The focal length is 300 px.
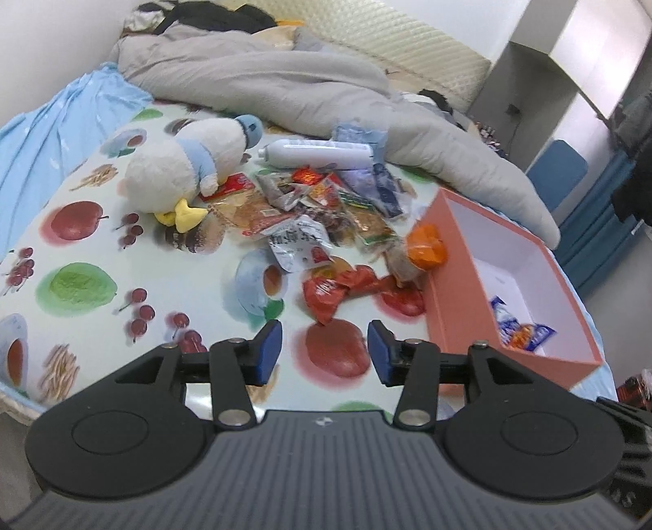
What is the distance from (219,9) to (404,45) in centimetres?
114.6

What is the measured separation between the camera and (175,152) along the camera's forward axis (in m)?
0.34

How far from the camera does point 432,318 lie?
43.2 centimetres

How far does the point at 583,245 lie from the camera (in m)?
1.79

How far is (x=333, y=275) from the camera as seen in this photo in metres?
0.45

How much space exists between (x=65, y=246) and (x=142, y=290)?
142mm

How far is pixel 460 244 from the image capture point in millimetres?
416

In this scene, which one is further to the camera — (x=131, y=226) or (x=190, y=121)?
(x=190, y=121)

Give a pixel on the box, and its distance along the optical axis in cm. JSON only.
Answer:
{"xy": [456, 292], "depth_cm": 39.6}

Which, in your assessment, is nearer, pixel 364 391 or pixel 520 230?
pixel 364 391

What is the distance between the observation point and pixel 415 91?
5.116ft

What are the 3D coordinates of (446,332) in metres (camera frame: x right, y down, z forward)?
(0.164, 0.105, 0.389)

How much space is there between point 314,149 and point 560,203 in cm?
165.8

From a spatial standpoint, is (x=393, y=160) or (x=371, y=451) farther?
(x=393, y=160)

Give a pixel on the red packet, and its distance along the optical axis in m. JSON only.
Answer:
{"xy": [326, 292], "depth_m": 0.390}

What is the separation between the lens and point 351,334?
379 mm

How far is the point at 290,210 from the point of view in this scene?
0.49 m

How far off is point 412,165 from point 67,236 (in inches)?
32.58

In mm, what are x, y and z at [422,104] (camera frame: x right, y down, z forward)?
(428, -676, 1194)
